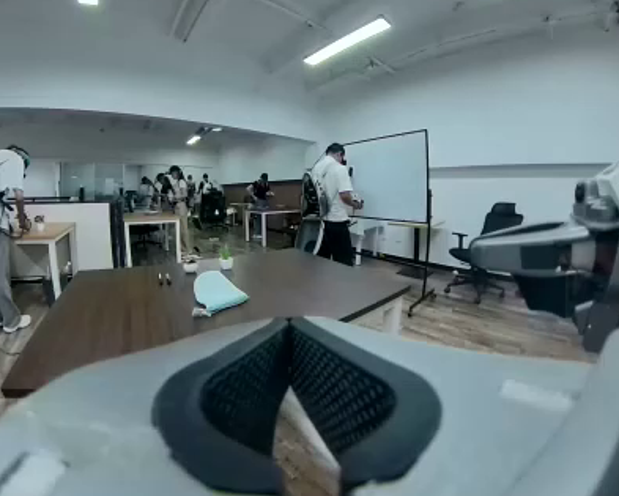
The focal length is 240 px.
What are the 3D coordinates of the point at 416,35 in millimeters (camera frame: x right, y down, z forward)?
(1491, -2641, 2198)

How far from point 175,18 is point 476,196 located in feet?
14.372

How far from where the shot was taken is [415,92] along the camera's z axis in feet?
9.113

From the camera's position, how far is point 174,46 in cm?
220.4

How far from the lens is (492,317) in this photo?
76.07 inches

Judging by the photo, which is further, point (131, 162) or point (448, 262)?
point (131, 162)

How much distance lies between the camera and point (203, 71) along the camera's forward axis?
258.8 centimetres

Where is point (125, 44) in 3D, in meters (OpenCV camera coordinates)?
(-2.365, -2.519, 1.795)

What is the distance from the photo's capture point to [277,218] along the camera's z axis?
5515 mm

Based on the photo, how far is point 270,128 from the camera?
11.409 feet

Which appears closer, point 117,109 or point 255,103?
point 117,109

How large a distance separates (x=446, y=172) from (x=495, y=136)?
0.762 metres

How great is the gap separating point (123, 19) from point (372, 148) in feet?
12.071

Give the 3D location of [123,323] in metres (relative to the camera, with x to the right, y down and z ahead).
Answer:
(-0.491, 0.229, 0.539)

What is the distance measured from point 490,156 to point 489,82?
0.922 m

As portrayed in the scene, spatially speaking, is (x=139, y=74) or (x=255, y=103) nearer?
(x=139, y=74)

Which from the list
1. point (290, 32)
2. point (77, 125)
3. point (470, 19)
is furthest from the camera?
point (77, 125)

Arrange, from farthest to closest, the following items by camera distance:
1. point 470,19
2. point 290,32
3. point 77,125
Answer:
point 77,125
point 290,32
point 470,19

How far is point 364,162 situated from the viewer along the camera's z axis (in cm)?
247.0

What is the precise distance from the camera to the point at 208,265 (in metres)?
1.082

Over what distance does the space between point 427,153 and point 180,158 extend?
5187 millimetres

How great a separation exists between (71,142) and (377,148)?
5.741 metres

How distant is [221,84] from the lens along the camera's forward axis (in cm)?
280.5
